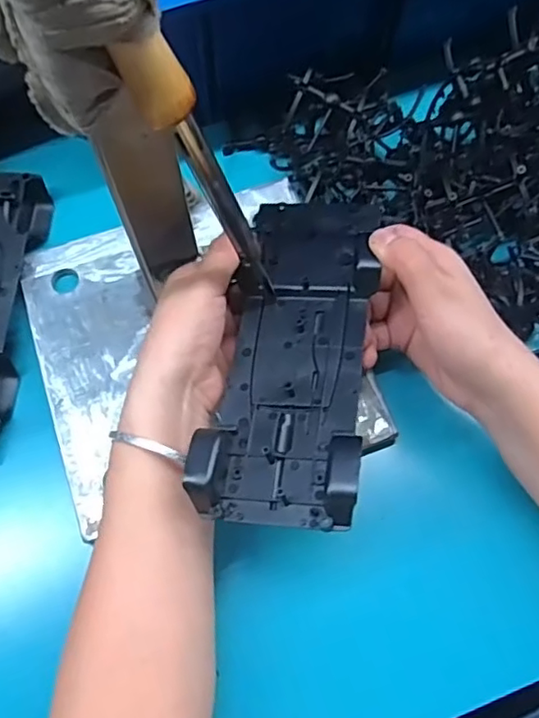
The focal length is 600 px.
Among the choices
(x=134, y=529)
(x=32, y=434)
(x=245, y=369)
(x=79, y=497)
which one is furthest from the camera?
(x=32, y=434)

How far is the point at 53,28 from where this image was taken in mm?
193

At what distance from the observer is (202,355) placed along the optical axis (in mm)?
302

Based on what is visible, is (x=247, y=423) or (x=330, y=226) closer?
(x=247, y=423)

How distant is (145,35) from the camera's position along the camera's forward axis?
0.698 ft

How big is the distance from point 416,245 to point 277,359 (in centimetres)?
9.2

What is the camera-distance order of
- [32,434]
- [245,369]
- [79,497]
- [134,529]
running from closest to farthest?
1. [134,529]
2. [245,369]
3. [79,497]
4. [32,434]

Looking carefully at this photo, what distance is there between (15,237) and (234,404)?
197mm

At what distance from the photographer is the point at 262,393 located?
30.6cm

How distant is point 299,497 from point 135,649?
10.0 centimetres

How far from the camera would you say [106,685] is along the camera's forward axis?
0.829 feet

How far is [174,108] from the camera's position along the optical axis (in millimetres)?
232

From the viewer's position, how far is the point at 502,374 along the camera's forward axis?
11.82 inches

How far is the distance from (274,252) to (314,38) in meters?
0.180

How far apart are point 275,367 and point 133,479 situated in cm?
9.1

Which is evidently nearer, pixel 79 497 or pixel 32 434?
pixel 79 497

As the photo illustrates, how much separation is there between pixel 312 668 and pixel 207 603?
0.103 meters

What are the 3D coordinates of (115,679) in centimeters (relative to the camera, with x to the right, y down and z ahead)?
(-6.8, 14.3, 25.4)

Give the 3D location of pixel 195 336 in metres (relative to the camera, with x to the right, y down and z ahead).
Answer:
(-0.037, -0.009, 0.300)

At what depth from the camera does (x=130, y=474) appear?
0.283 metres

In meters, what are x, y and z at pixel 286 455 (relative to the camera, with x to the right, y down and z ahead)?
(0.008, 0.048, 0.284)

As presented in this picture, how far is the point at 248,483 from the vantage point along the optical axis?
0.922 ft

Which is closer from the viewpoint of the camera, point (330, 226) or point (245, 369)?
point (245, 369)
